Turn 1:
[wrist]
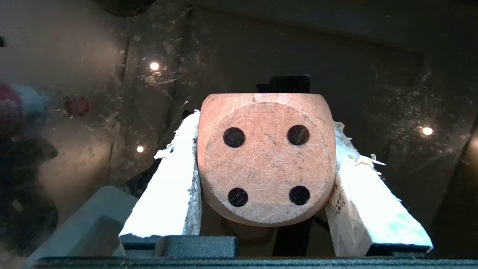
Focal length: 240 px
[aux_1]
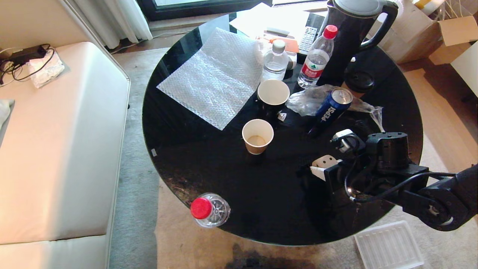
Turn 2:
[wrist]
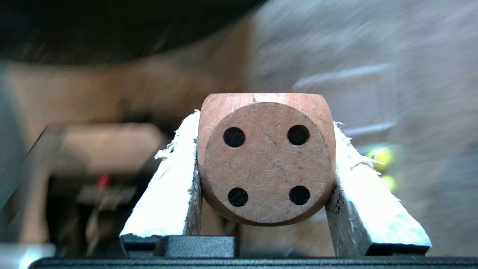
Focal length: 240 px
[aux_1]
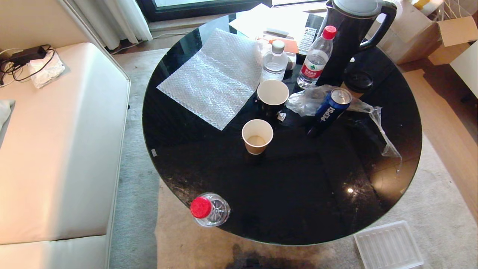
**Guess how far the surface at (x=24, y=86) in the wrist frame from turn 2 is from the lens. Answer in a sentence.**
Seen from the camera, the surface at (x=24, y=86) in the wrist frame from turn 2 lies at a depth of 760 mm.

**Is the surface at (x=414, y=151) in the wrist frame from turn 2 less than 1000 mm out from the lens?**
yes

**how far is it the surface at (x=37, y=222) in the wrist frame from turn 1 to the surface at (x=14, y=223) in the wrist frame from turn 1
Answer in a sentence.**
The segment joining the surface at (x=37, y=222) in the wrist frame from turn 1 and the surface at (x=14, y=223) in the wrist frame from turn 1 has a length of 25 mm.

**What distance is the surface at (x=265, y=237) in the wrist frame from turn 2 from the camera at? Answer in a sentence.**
The camera is separated from the surface at (x=265, y=237) in the wrist frame from turn 2 by 769 mm.

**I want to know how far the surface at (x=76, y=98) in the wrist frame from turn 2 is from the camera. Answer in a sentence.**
The camera is separated from the surface at (x=76, y=98) in the wrist frame from turn 2 by 753 mm.

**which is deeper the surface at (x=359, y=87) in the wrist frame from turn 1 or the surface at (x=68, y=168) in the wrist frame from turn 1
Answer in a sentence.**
Ranking the surface at (x=359, y=87) in the wrist frame from turn 1 and the surface at (x=68, y=168) in the wrist frame from turn 1 by depth, the farther comes out as the surface at (x=68, y=168) in the wrist frame from turn 1.

